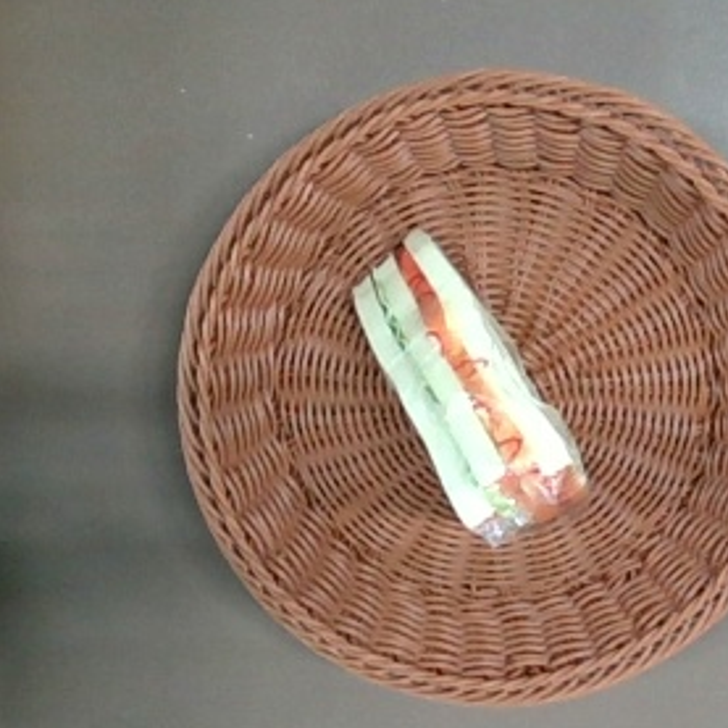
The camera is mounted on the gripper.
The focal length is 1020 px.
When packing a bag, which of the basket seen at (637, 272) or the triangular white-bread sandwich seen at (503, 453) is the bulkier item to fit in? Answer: the basket
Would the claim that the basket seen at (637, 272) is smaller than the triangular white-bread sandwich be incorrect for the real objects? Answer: yes
